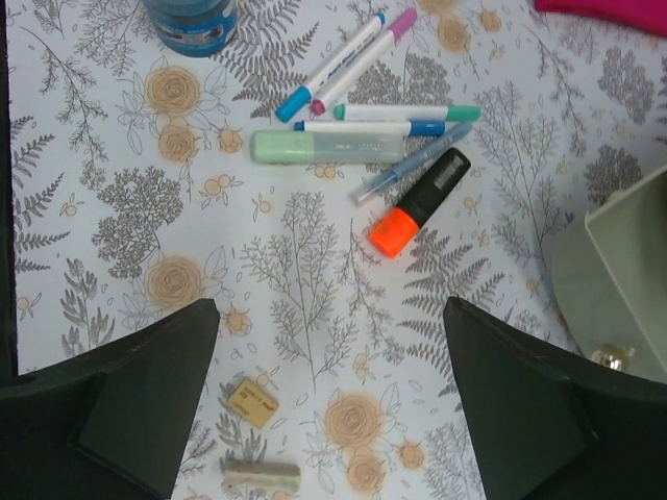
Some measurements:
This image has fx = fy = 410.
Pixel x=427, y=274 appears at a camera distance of 334 mm.
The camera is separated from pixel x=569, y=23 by 370 mm.
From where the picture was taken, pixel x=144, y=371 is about 93 mm away.
